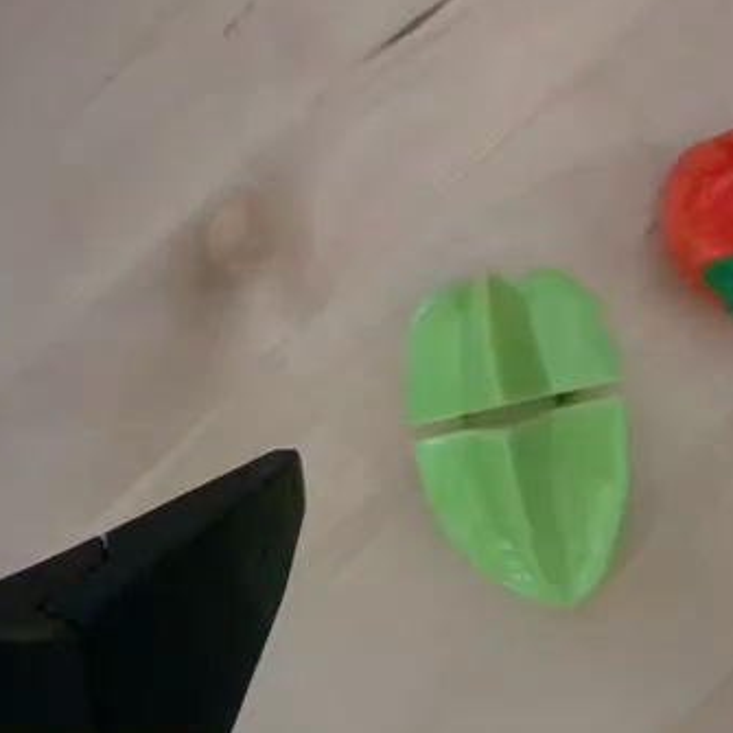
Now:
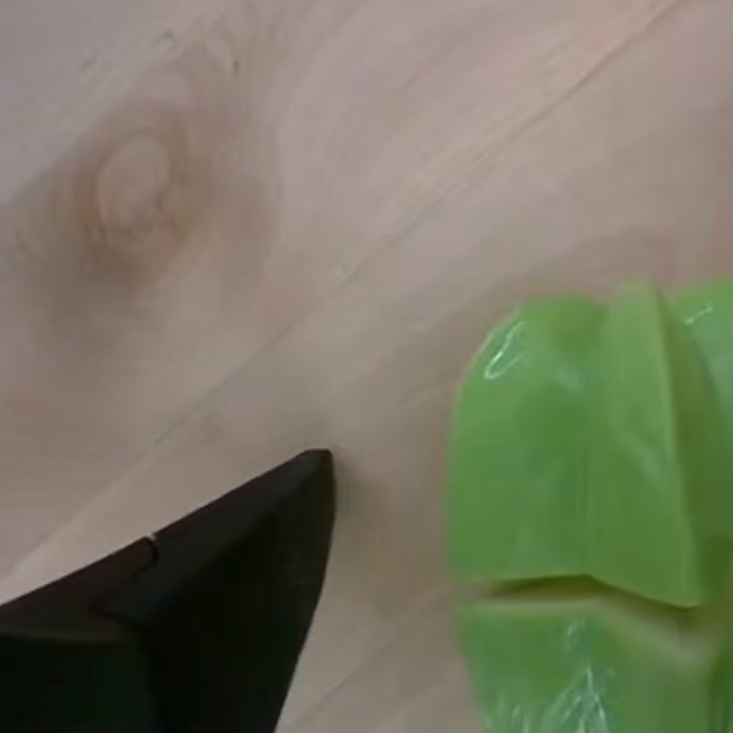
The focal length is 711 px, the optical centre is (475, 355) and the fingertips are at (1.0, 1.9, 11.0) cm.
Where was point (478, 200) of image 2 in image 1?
[424, 230]
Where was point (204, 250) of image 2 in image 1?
[271, 267]
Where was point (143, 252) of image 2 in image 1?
[236, 270]
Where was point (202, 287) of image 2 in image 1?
[271, 289]
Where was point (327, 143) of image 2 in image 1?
[337, 203]
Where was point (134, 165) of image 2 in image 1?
[227, 222]
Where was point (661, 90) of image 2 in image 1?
[528, 166]
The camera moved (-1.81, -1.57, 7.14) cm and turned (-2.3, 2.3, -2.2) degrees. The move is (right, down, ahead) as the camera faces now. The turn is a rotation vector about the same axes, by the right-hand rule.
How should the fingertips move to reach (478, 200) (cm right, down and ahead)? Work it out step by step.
Match in image 1: (424, 230)
Lens distortion: small
With the camera's turn undone = (424, 230) rotated by (2.3, -2.3, 2.2) degrees = (400, 197)
Shift in x = 400 - 478 = -78 px
Pixels from centre = 400 - 475 = -75 px
Depth = (focal length * move right - pixels from centre * move ahead) / shift = (711 * (-1.81) - (-75) * 7.14) / (-78) = (-1286.91 - (-535.5)) / (-78) = -751.41 / (-78) = 9.6 cm
Right of the camera = (x - centre x) * depth / focal length = (478 - 475) * 9.6 / 711 = 0.0 cm
Down from the camera = (y - centre y) * depth / focal length = (200 - 355) * 9.6 / 711 = -2.1 cm
From the fingertips = (right, down, depth) - fingertips = (0.0, -2.1, 9.6) - (1.0, 1.9, 11.0) = (-1.0, -4.0, -1.4) cm
Would closing now pinch that exact spot? no
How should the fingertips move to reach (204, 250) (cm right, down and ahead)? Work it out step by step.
Match in image 1: (271, 267)
Lens distortion: small
With the camera's turn undone = (271, 267) rotated by (2.3, -2.3, 2.2) degrees = (243, 228)
Shift in x = 243 - 204 = 39 px
Pixels from centre = 243 - 475 = -232 px
Depth = (focal length * move right - pixels from centre * move ahead) / shift = (711 * (-1.81) - (-232) * 7.14) / 39 = (-1286.91 - (-1656.48)) / 39 = 369.57 / 39 = 9.5 cm
Right of the camera = (x - centre x) * depth / focal length = (204 - 475) * 9.5 / 711 = -3.6 cm
Down from the camera = (y - centre y) * depth / focal length = (250 - 355) * 9.5 / 711 = -1.4 cm
From the fingertips = (right, down, depth) - fingertips = (-3.6, -1.4, 9.5) - (1.0, 1.9, 11.0) = (-4.6, -3.3, -1.5) cm
Would closing now pinch that exact spot? no
